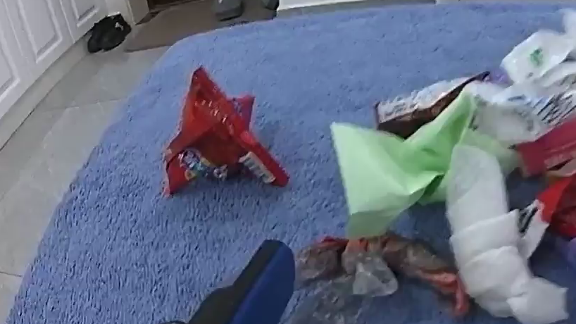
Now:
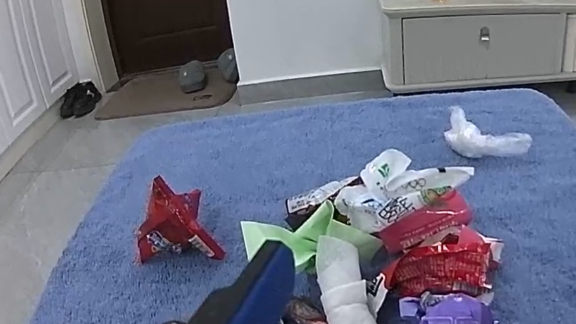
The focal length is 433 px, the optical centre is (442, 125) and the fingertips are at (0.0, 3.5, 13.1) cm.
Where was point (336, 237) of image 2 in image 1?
[478, 148]
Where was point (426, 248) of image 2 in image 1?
out of view
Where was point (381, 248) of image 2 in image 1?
[516, 168]
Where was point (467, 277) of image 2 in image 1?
out of view
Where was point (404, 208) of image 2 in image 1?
[569, 108]
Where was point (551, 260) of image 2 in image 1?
out of view
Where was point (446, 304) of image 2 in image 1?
out of view
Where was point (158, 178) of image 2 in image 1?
[199, 71]
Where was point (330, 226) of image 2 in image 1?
[464, 133]
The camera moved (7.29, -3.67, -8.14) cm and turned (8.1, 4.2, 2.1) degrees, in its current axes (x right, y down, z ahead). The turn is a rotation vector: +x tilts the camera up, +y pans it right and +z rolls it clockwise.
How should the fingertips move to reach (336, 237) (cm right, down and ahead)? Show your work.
Same point in image 1: (478, 148)
Lens distortion: small
Corrected for the turn = (478, 148) rotated by (-8.1, -4.2, -2.1) degrees = (448, 209)
Shift in x = 448 - 336 = 112 px
Pixels from centre = 448 - 442 = 6 px
Depth = (focal length * move right - pixels from centre * move ahead) / shift = (433 * 7.29 - 6 * (-8.14)) / 112 = (3156.57 - (-48.84)) / 112 = 3205.41 / 112 = 28.6 cm
Right of the camera ≈ -7.3 cm
Down from the camera ≈ 7.8 cm
From the fingertips = (right, down, depth) - fingertips = (-7.3, 7.8, 28.6) - (0.0, 3.5, 13.1) = (-7.3, 4.3, 15.5) cm
Between the fingers? no
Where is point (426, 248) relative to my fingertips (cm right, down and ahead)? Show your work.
Same point in image 1: out of view, so can't triangulate
Depth by eye ≈ 26.8 cm
Right of the camera ≈ -1.0 cm
Down from the camera ≈ 7.9 cm
From the fingertips = (right, down, depth) - fingertips = (-1.0, 7.9, 26.8) - (0.0, 3.5, 13.1) = (-1.0, 4.4, 13.7) cm
Between the fingers? no
